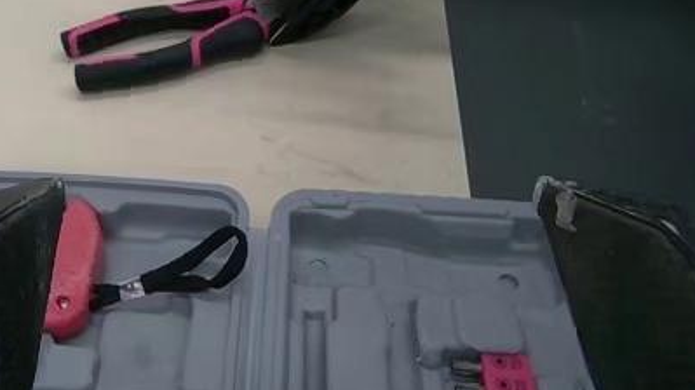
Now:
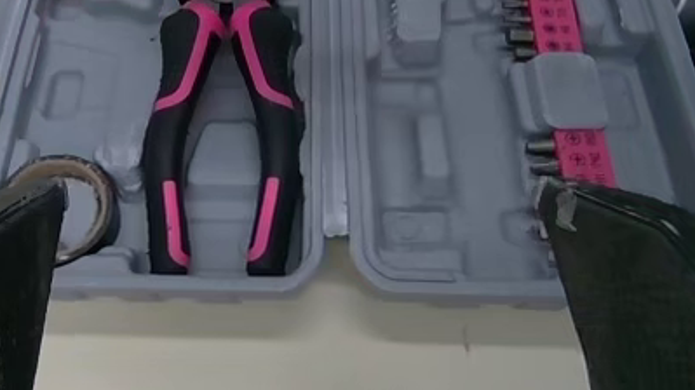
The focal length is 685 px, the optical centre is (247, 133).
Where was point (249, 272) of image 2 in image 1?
out of view
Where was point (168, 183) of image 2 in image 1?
out of view
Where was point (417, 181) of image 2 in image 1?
out of view
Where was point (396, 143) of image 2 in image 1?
out of view
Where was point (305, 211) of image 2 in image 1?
out of view
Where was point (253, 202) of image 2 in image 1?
out of view
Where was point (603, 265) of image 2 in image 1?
on the gripper
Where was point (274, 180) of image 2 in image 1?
out of view
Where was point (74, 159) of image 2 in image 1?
out of view
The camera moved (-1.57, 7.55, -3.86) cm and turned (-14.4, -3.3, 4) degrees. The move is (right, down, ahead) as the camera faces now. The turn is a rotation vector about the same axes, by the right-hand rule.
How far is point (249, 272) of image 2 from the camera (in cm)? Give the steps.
Same point in image 1: out of view, so can't triangulate
Depth by eye ≈ 21.4 cm
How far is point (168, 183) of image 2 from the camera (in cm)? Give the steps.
Same point in image 1: out of view, so can't triangulate
Depth by eye ≈ 22.7 cm
